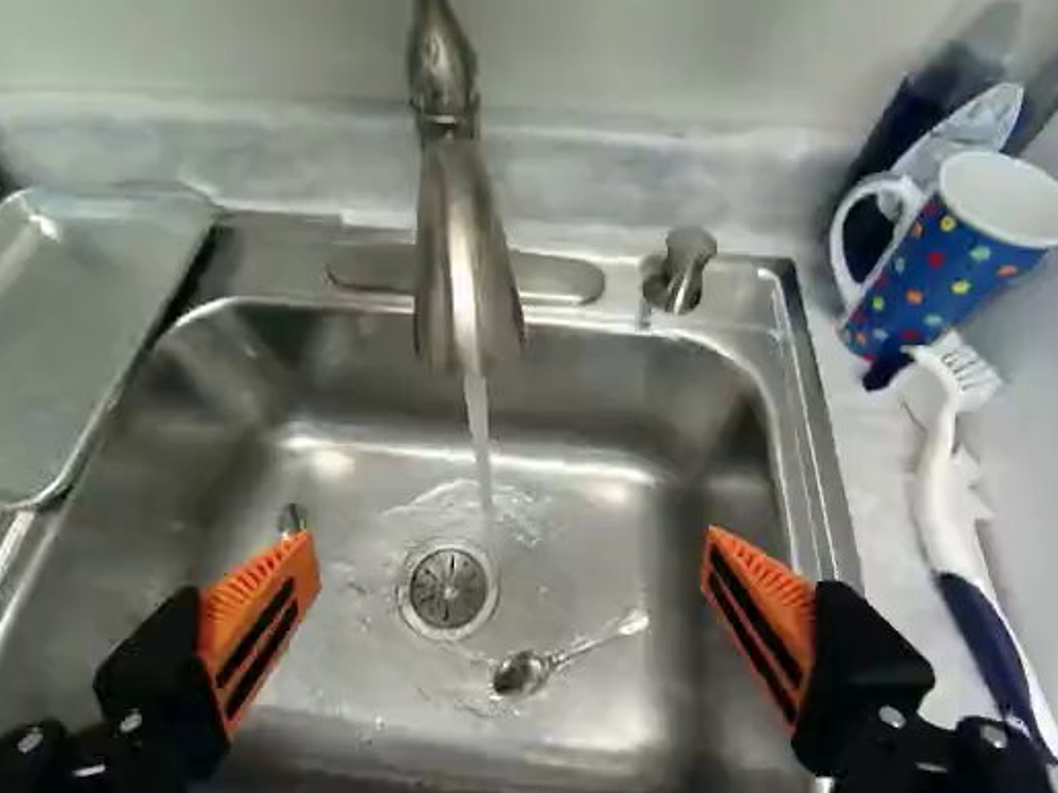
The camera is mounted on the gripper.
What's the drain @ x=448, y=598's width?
10.6 centimetres or so.
